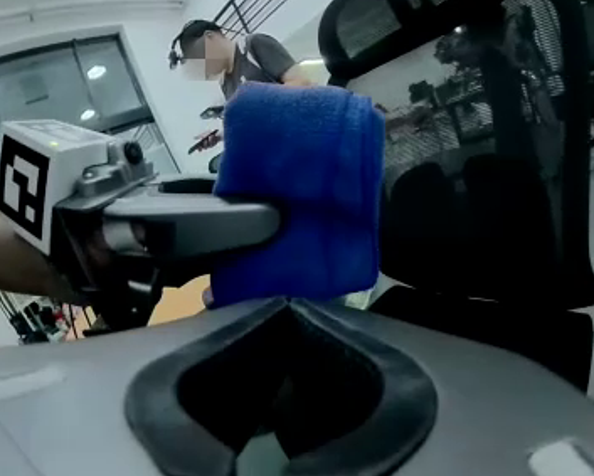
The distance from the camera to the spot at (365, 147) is 4 inches.
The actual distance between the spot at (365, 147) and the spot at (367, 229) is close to 2 inches.
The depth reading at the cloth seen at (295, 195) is 5 inches.
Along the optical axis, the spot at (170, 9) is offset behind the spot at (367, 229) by 131 inches.
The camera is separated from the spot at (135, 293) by 6 inches.
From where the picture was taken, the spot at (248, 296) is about 6 inches away.
